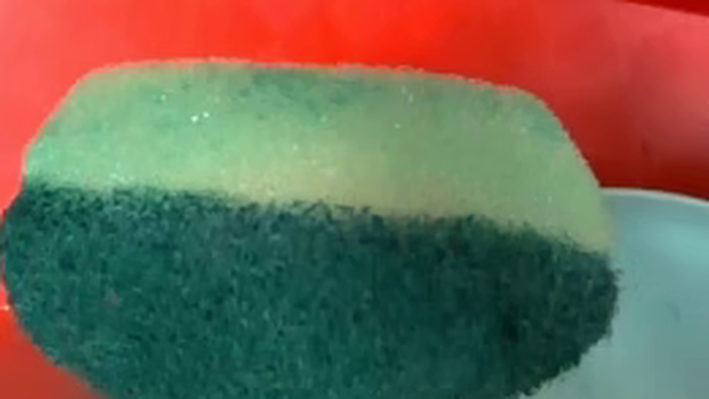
| the spot at 262,213 compared to the spot at 590,14, nearer | the spot at 262,213 |
| the spot at 346,12 compared to the spot at 161,237, nearer | the spot at 161,237 |
| depth at the spot at 425,280 | 2.9 in |
| the spot at 207,85 observed depth | 3.1 in |
| Euclidean the spot at 590,14–the spot at 425,280 | 5.6 in |
| the spot at 446,346 distance from viewpoint | 3.0 in |
